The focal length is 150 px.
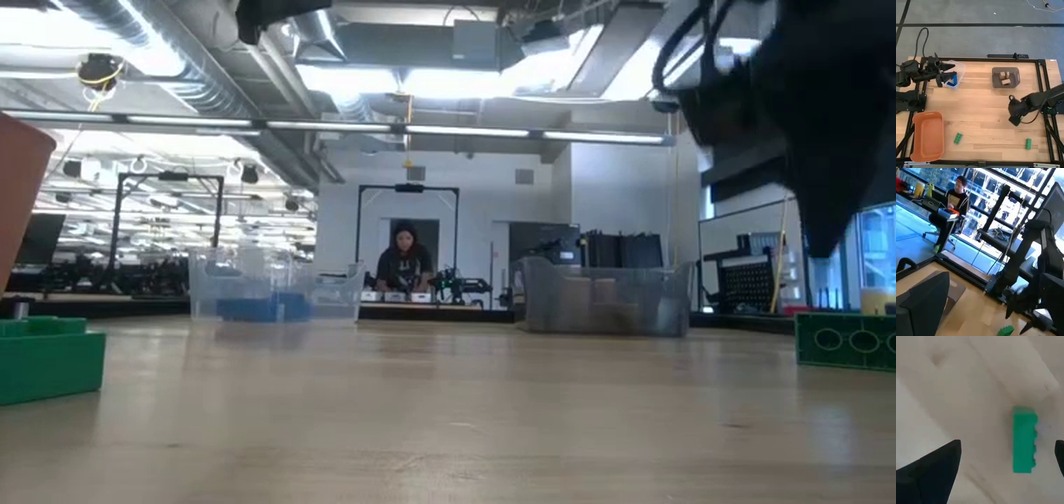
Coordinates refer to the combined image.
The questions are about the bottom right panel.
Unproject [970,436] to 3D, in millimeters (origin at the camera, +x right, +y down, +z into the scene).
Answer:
(-11, 20, 189)

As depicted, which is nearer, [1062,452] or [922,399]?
[1062,452]

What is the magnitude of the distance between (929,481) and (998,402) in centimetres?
12.0

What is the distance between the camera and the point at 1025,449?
0.474 ft

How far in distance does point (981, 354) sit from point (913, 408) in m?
0.106

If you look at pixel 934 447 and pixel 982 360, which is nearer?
pixel 982 360

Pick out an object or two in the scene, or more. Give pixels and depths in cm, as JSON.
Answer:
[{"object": "green block", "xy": [1025, 439], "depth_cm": 14.2}]

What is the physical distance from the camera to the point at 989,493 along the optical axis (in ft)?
0.686

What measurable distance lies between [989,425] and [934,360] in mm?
94

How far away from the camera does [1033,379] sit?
0.503ft

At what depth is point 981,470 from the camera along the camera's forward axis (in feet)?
0.658

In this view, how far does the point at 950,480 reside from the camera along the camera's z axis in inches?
3.48

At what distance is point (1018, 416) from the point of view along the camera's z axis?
0.137 meters

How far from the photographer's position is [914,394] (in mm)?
189

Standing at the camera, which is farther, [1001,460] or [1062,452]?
[1001,460]

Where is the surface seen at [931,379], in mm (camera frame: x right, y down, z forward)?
(-55, -46, 179)

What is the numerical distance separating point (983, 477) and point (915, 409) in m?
0.124

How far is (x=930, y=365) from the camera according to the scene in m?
0.174
